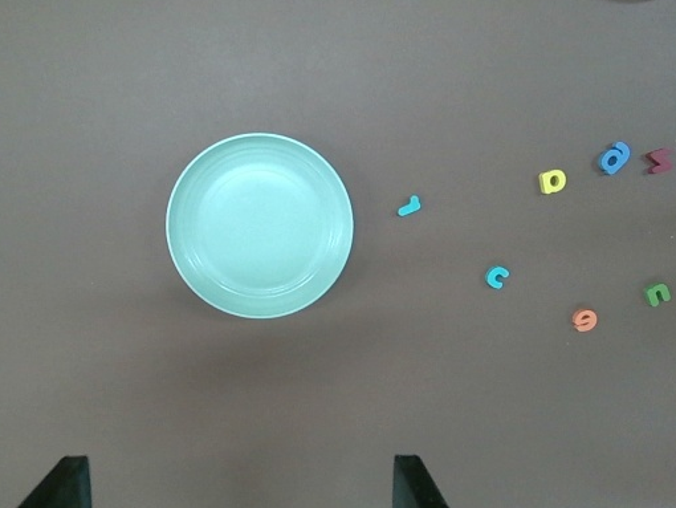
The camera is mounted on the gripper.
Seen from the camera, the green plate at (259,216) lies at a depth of 559 mm.
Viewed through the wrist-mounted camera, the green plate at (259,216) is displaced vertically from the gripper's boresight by 87 mm up.
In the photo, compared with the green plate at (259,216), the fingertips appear lower.
